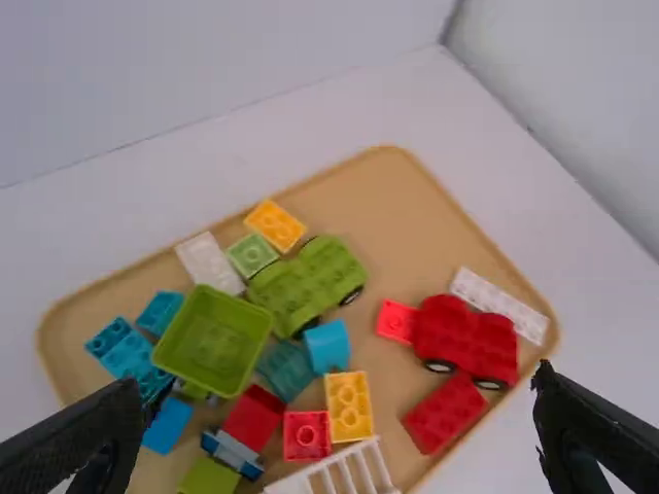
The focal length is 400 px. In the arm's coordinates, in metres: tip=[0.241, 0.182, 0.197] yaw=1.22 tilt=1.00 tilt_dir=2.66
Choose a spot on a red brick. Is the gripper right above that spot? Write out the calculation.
Red brick: at (306, 435)
Spot straight below the gripper: (278, 456)
Error right in the picture ≈ 0.018 m
Error up in the picture ≈ 0.013 m
Picture right, in the arm's axes = (cos(yaw), sin(yaw)) = (cos(1.22), sin(1.22)) = (0.344, 0.939)
Picture up, in the arm's axes = (-sin(yaw), cos(yaw)) = (-0.939, 0.344)
Move = error right × picture right + error up × picture up = 0.018 × (0.344, 0.939) + 0.013 × (-0.939, 0.344) = (-0.006, 0.021) m
New position = tip + move = (0.241, 0.182) + (-0.006, 0.021) = (0.235, 0.203) m
Distance to move = √((-0.006)² + 0.021²) = 0.022 m
Lined up (within 0.02 m)? 0.022 ≥ 0.02, so no
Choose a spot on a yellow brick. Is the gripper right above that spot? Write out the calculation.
Yellow brick: at (349, 407)
Spot straight below the gripper: (278, 456)
Error right in the picture ≈ 0.049 m
Error up in the picture ≈ 0.033 m
Picture right, in the arm's axes = (cos(yaw), sin(yaw)) = (cos(1.22), sin(1.22)) = (0.344, 0.939)
Picture up, in the arm's axes = (-sin(yaw), cos(yaw)) = (-0.939, 0.344)
Move = error right × picture right + error up × picture up = 0.049 × (0.344, 0.939) + 0.033 × (-0.939, 0.344) = (-0.014, 0.057) m
New position = tip + move = (0.241, 0.182) + (-0.014, 0.057) = (0.227, 0.239) m
Distance to move = √((-0.014)² + 0.057²) = 0.059 m
Lined up (within 0.02 m)? 0.059 ≥ 0.02, so no
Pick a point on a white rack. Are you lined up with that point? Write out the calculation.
White rack: at (334, 475)
Spot straight below the gripper: (278, 456)
Error right in the picture ≈ 0.039 m
Error up in the picture ≈ -0.012 m
Picture right, in the arm's axes = (cos(yaw), sin(yaw)) = (cos(1.22), sin(1.22)) = (0.344, 0.939)
Picture up, in the arm's axes = (-sin(yaw), cos(yaw)) = (-0.939, 0.344)
Move = error right × picture right + error up × picture up = 0.039 × (0.344, 0.939) + (-0.012) × (-0.939, 0.344) = (0.025, 0.032) m
New position = tip + move = (0.241, 0.182) + (0.025, 0.032) = (0.266, 0.214) m
Distance to move = √(0.025² + 0.032²) = 0.041 m
Lined up (within 0.02 m)? 0.041 ≥ 0.02, so no
